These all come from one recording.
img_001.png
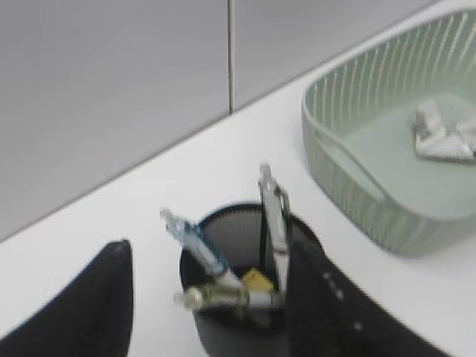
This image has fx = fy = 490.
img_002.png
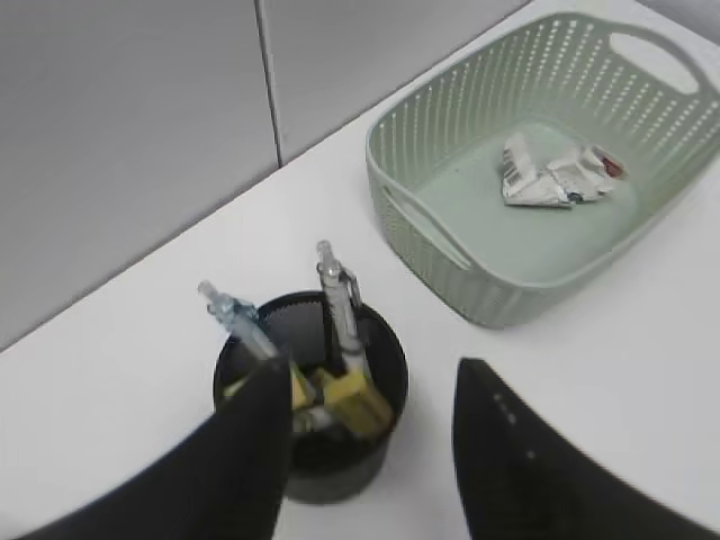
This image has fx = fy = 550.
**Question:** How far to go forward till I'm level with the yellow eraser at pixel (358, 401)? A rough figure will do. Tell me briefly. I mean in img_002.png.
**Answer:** 10 cm.

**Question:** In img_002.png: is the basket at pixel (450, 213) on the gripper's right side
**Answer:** Yes.

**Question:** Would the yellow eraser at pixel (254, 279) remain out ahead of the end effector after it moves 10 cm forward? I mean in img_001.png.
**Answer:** Yes.

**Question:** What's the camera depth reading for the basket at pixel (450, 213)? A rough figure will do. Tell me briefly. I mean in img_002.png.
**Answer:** The camera is 40 cm from the basket at pixel (450, 213).

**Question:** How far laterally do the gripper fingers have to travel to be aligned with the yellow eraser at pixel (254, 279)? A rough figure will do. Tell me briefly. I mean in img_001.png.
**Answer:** Should be 3 cm right.

